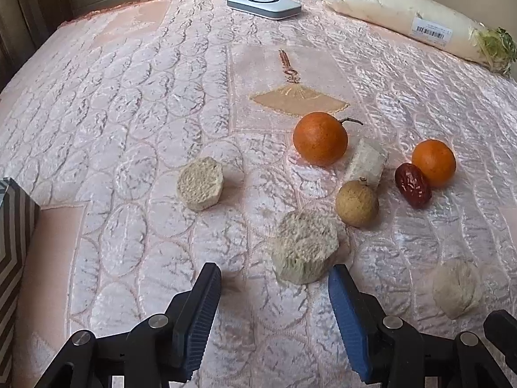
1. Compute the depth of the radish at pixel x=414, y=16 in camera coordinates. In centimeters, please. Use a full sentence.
In camera coordinates, the radish at pixel x=414, y=16 has a depth of 25.4 cm.
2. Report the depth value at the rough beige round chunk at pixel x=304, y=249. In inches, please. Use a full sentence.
The depth of the rough beige round chunk at pixel x=304, y=249 is 4.6 in.
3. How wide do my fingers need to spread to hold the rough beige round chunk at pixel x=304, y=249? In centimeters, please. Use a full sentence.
A gripper closing on the rough beige round chunk at pixel x=304, y=249 needs an opening of about 2.8 cm.
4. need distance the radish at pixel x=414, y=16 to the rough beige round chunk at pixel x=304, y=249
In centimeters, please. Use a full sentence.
The distance of the radish at pixel x=414, y=16 from the rough beige round chunk at pixel x=304, y=249 is about 34.9 cm.
